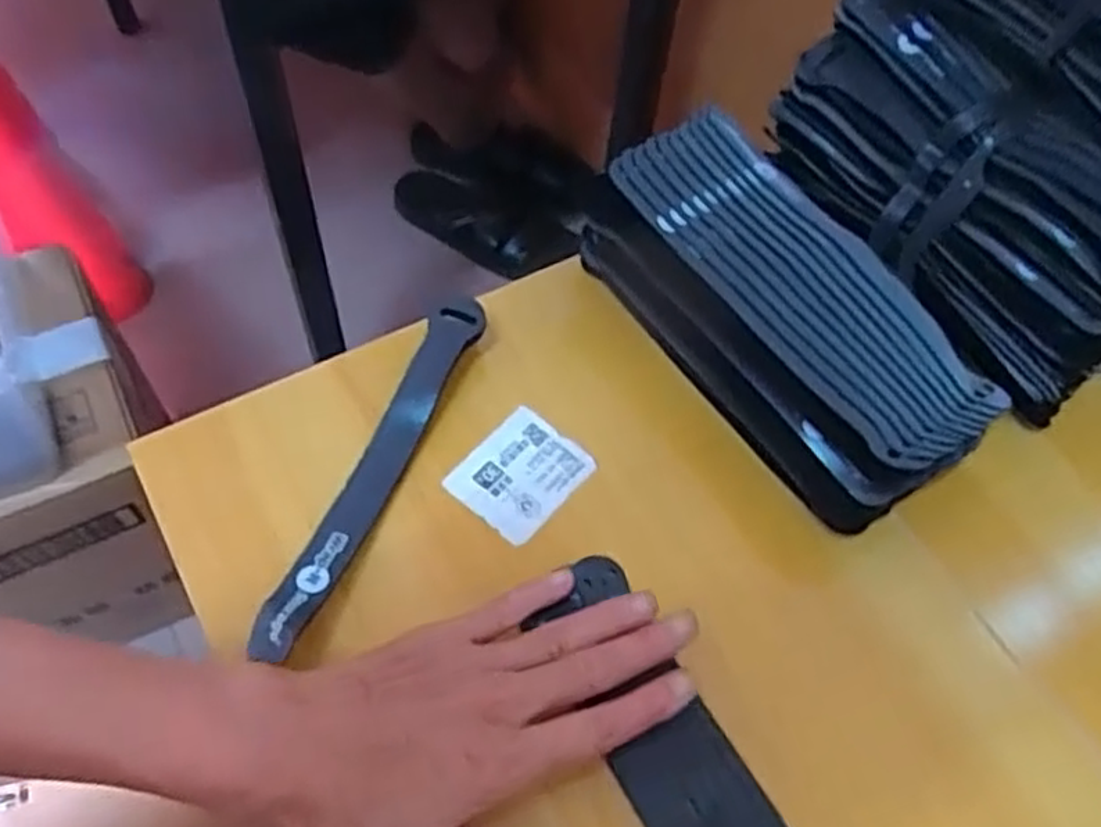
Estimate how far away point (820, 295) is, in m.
0.395
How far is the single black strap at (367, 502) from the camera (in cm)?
40.6
